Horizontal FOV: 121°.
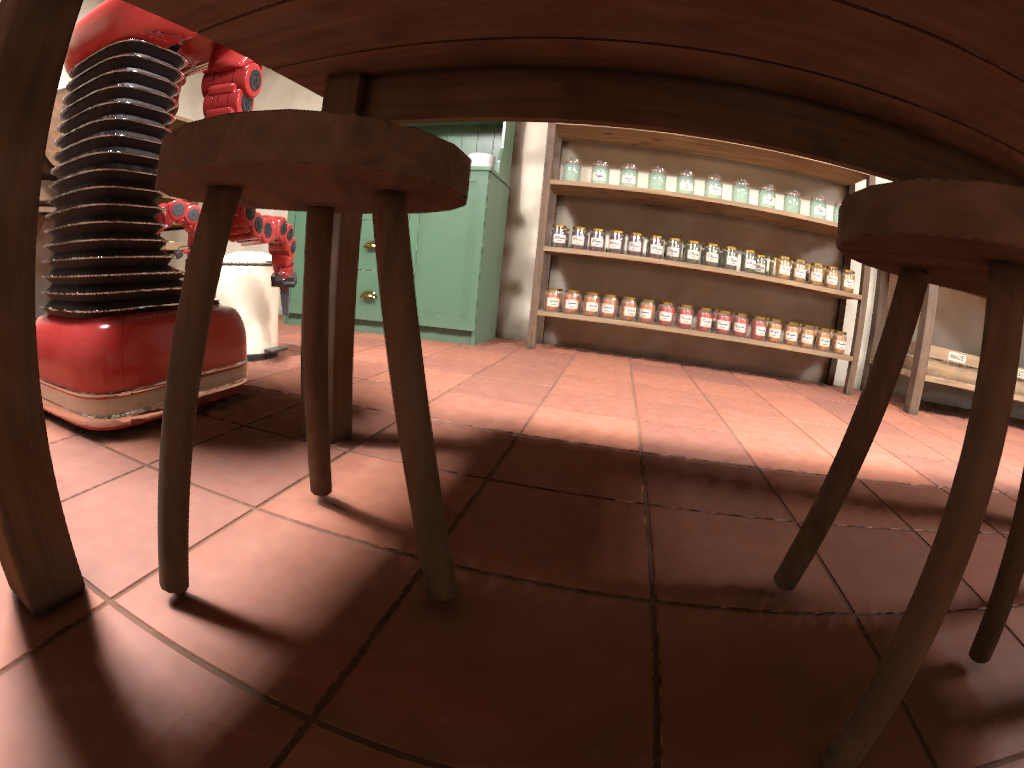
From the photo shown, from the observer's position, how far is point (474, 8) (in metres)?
0.520

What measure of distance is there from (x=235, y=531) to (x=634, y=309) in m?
2.091

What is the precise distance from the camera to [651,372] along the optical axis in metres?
2.106

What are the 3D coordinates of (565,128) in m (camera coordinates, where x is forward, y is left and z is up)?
(2.231, -0.272, 1.301)

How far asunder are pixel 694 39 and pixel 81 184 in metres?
1.166

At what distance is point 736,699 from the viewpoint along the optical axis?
352 millimetres

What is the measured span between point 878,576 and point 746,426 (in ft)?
2.698

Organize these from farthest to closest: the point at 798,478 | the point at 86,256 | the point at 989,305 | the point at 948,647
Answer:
1. the point at 798,478
2. the point at 86,256
3. the point at 948,647
4. the point at 989,305

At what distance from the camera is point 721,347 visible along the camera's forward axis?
249.6 centimetres

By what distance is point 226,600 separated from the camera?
418mm

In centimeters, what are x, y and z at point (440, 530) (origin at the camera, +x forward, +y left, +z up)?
(45.4, 6.9, -14.2)

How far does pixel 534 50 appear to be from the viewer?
64.3 cm

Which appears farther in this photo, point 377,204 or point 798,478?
point 798,478

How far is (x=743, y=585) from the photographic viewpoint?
54.2cm

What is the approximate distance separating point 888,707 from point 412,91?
3.406ft

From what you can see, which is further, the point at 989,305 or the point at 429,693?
the point at 429,693

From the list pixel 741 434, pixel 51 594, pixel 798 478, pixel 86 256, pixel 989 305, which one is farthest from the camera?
pixel 741 434

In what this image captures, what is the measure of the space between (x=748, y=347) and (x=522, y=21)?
7.632ft

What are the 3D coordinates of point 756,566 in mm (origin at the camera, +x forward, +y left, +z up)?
(586, -341, -255)

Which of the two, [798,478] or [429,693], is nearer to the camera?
[429,693]

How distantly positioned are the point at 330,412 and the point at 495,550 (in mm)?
456

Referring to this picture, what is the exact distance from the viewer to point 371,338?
2315 millimetres

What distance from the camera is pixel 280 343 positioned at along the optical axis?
6.435 ft
